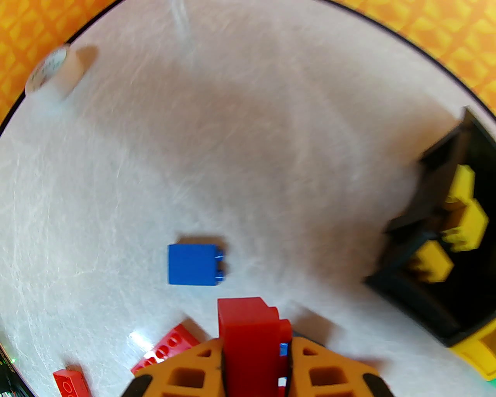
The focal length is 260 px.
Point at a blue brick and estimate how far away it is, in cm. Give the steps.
Pixel: (193, 263)
Edges: (196, 244), (196, 285)
Apparent size = 285 - 244 = 41 px
Physical size ≈ 3.1 cm
Depth = focal length · physical size / apparent size = 260 · 3.1 / 41 = 19.7 cm
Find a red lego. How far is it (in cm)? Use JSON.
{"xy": [178, 341], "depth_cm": 17.6}
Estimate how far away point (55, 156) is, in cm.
23.5
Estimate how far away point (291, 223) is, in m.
0.212
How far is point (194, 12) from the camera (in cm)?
27.9
